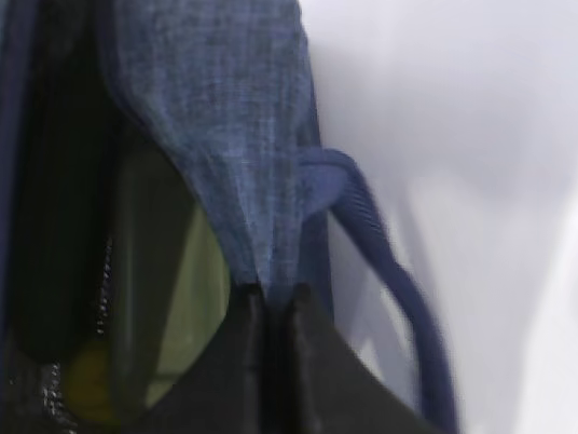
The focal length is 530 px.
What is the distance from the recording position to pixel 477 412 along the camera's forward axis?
0.596 feet

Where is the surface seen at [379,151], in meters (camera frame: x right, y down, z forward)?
(0.039, -0.028, 0.229)

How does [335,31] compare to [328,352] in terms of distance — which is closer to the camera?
[328,352]

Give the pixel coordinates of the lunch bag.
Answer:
(212, 99)

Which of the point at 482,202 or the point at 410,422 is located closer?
the point at 410,422

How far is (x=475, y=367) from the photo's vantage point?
0.184m

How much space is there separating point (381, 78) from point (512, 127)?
68 mm

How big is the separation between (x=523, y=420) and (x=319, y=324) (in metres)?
0.108

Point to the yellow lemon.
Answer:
(91, 384)

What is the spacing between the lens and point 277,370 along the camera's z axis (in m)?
0.107

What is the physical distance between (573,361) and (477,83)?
9.9 cm

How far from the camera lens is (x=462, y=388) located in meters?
0.187

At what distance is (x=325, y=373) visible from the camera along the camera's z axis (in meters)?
0.083

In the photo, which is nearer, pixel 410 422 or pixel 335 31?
pixel 410 422

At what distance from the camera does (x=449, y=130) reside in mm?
203

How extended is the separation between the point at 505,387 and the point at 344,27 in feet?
0.567

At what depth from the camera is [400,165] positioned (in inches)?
8.59

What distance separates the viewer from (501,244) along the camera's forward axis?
0.182m

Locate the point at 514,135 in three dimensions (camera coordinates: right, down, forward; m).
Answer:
(0.077, -0.028, 0.183)
